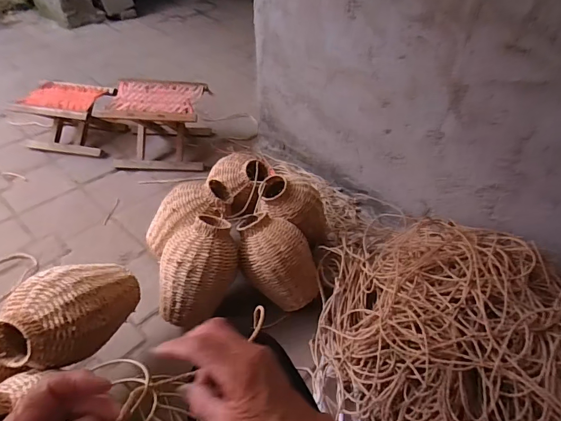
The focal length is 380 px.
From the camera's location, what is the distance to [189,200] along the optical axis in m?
1.015

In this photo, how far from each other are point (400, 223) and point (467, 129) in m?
0.363

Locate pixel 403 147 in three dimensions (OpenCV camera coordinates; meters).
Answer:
(0.377, -0.192, 1.131)

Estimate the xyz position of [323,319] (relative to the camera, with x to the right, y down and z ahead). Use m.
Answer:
(0.111, 0.275, 0.955)

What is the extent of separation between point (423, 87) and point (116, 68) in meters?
1.816

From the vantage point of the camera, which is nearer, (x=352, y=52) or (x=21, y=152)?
(x=352, y=52)

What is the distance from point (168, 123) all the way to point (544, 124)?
1.173 meters

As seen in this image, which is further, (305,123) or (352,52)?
(305,123)

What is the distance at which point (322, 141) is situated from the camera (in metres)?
1.350

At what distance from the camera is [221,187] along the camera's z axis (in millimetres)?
1086

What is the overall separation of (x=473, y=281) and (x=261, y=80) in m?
1.050

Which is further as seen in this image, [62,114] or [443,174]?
[62,114]

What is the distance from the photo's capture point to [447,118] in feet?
3.252

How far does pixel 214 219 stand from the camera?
38.19 inches

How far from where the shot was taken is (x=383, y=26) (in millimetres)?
980

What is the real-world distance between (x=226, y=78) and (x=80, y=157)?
91.9 centimetres

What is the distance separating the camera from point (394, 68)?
1.021m

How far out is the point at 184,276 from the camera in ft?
2.856

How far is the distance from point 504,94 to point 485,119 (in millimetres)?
80

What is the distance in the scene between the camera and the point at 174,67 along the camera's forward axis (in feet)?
7.306

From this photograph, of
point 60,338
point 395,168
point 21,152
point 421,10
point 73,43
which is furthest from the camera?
point 73,43

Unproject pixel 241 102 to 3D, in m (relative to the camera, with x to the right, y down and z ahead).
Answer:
(-0.185, -0.533, 1.918)

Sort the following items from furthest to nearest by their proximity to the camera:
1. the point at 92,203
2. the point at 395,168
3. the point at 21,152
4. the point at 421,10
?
1. the point at 21,152
2. the point at 92,203
3. the point at 395,168
4. the point at 421,10
